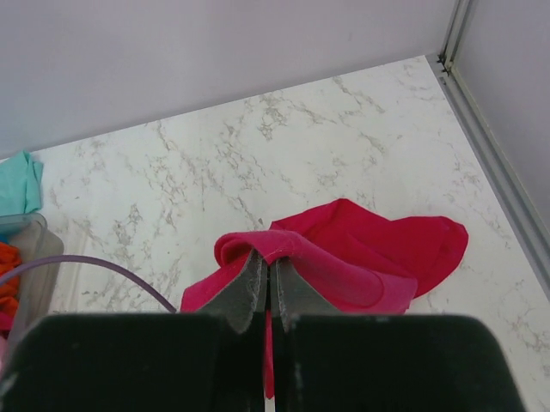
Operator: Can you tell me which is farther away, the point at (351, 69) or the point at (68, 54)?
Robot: The point at (351, 69).
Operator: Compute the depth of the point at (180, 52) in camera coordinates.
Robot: 66 cm.
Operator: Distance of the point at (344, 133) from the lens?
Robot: 67 cm.
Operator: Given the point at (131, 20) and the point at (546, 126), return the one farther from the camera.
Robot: The point at (131, 20).
